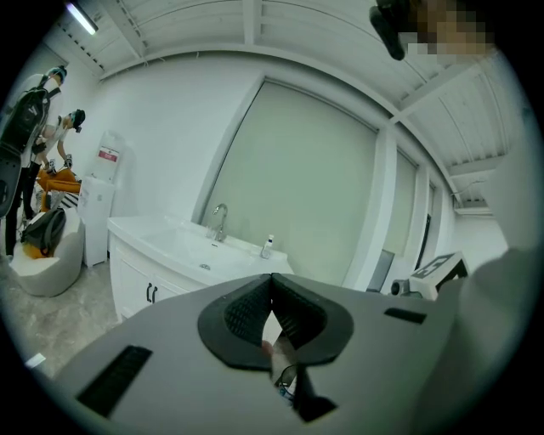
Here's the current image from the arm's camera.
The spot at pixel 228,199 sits 1041 mm from the camera.
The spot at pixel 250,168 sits 1055 mm from the camera.
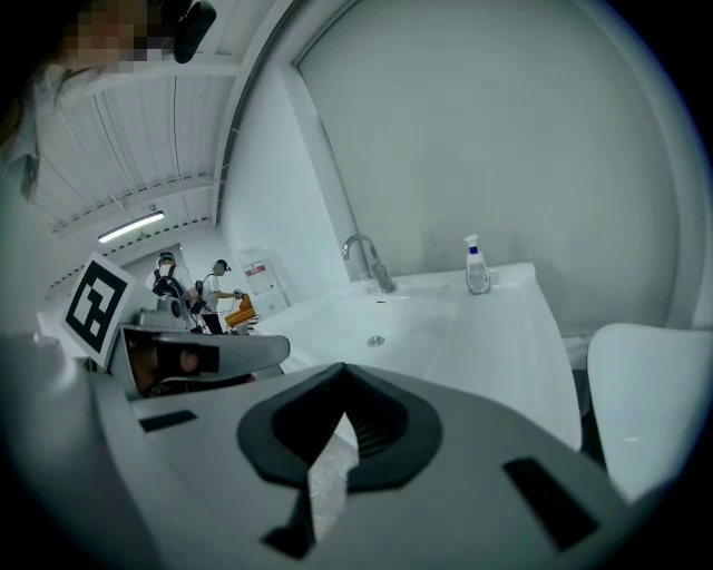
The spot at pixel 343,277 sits 923 mm from the camera.
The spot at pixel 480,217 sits 508 mm from the camera.
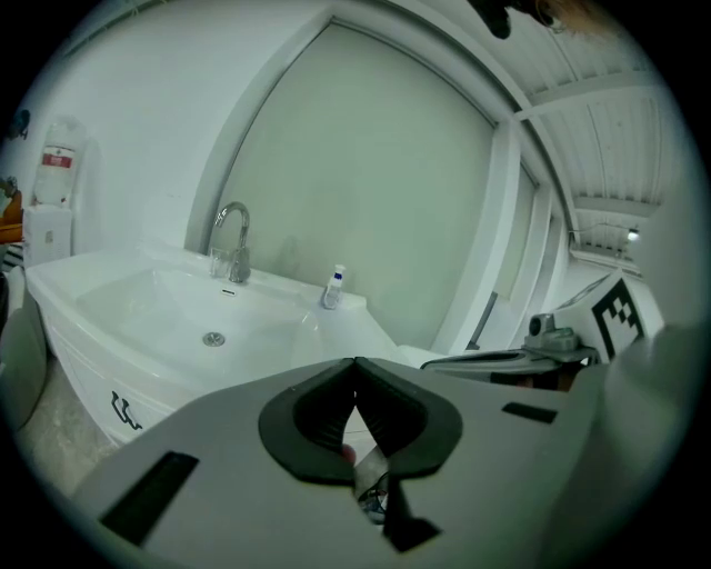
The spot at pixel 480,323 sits 1629 mm from the camera.
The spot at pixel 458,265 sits 1058 mm from the camera.
